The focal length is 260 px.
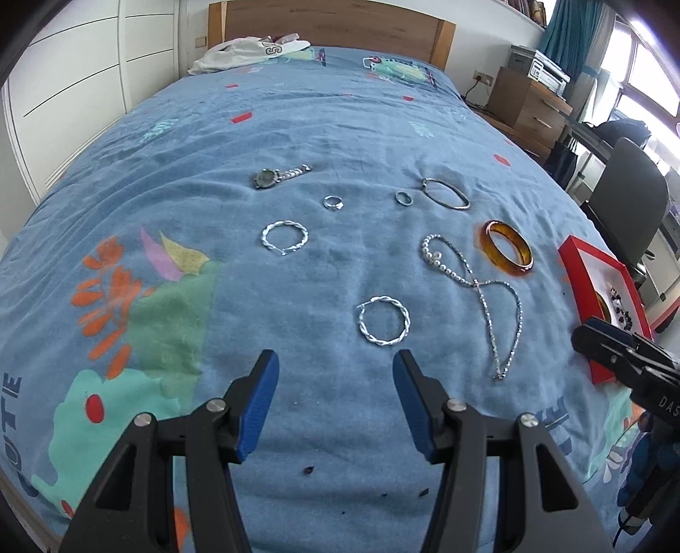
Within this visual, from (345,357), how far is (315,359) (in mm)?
21

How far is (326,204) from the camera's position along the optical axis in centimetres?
25.1

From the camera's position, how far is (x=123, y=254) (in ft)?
0.62

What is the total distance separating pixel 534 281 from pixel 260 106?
54.0 cm

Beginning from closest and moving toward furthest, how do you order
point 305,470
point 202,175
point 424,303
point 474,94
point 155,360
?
point 305,470 < point 155,360 < point 424,303 < point 202,175 < point 474,94

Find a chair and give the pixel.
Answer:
[628, 199]

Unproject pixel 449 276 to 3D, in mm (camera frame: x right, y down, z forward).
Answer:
(100, -9, 217)

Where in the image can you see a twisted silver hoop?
[383,319]

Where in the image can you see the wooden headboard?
(332, 16)

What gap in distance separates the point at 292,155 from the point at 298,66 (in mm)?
948

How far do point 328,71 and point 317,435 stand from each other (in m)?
1.16

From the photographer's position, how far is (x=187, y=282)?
7.26 inches

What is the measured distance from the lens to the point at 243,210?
0.761ft

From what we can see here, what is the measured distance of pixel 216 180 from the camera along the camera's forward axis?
0.25m

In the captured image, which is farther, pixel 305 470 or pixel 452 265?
pixel 452 265

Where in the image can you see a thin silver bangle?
[446,194]

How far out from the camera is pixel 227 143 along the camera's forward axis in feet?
0.98

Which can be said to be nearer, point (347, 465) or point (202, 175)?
point (347, 465)

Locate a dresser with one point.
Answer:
(527, 101)

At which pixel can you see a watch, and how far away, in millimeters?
(279,174), 267 millimeters

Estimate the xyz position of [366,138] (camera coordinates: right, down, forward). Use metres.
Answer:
(0.046, -0.225, 0.350)

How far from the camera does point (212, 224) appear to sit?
218 millimetres

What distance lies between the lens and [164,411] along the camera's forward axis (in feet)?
0.43
